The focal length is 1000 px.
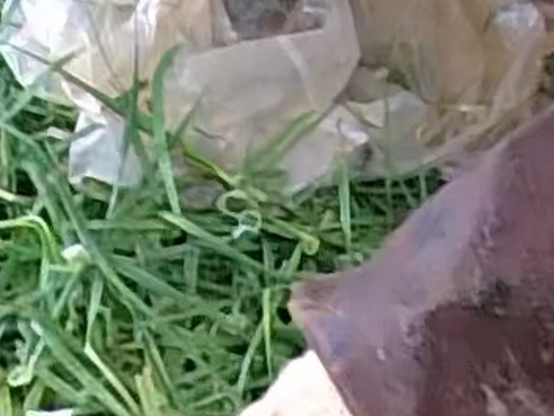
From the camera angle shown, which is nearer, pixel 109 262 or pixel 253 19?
pixel 109 262

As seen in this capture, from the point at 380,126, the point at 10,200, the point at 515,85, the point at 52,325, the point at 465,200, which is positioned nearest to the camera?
the point at 465,200

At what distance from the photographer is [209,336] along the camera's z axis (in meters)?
0.69

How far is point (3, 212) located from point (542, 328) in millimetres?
584

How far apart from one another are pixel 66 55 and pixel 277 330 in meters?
0.29

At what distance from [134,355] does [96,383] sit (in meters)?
0.03

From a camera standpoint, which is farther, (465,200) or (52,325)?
(52,325)

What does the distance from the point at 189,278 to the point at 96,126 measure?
145 millimetres

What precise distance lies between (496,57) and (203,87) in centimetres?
35.4

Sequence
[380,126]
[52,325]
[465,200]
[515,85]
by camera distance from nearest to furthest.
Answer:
[465,200] → [52,325] → [380,126] → [515,85]

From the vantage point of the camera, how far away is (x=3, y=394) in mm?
690

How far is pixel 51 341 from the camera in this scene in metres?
0.69

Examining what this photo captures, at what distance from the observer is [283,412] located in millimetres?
293

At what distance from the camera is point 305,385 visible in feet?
0.96

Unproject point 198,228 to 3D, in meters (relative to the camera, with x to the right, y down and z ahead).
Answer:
(-0.058, 0.015, 0.743)

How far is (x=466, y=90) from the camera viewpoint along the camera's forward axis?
3.343ft

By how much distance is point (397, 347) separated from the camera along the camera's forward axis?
0.28 m

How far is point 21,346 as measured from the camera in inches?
27.68

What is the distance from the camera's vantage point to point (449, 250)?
0.29 m

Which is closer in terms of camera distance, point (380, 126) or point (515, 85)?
point (380, 126)

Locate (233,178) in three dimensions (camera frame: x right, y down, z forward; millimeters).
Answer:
(-35, -24, 792)

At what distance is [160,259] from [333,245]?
133mm

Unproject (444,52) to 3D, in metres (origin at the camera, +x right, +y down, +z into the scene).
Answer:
(0.172, -0.159, 1.013)
